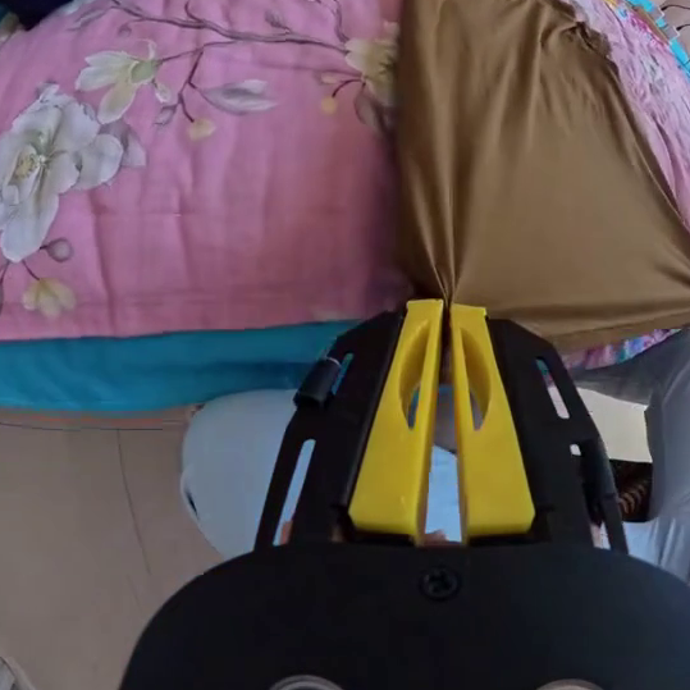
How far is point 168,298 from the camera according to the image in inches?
8.87

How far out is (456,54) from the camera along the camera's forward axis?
0.966ft

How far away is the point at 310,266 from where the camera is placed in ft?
0.803

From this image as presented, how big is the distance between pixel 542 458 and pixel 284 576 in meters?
0.055

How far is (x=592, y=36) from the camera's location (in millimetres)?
390

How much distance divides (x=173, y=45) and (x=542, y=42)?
19.95 inches

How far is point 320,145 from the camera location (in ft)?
0.808

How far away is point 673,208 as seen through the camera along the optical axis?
36.9cm

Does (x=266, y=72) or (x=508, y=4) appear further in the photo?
(x=508, y=4)

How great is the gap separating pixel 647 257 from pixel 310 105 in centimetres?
42.9

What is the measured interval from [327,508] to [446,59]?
40.2 cm

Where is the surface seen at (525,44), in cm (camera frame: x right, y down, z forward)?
(22.2, -42.1, 34.5)

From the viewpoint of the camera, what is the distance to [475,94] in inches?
11.41

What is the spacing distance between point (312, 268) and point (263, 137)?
0.334ft

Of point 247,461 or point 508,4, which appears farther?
point 508,4

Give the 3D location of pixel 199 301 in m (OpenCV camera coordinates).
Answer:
(-0.096, -0.026, 0.231)

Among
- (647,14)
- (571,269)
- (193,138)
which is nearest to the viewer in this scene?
(193,138)

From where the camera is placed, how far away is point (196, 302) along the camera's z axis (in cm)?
23.1

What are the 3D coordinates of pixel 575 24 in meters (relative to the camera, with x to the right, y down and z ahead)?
(0.378, -0.592, 0.395)

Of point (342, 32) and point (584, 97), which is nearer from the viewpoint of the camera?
point (342, 32)

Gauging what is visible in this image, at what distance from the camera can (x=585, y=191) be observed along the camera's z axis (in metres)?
0.318

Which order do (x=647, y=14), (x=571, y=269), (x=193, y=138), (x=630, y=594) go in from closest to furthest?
1. (x=630, y=594)
2. (x=193, y=138)
3. (x=571, y=269)
4. (x=647, y=14)

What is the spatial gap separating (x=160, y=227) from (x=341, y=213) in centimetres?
12.3
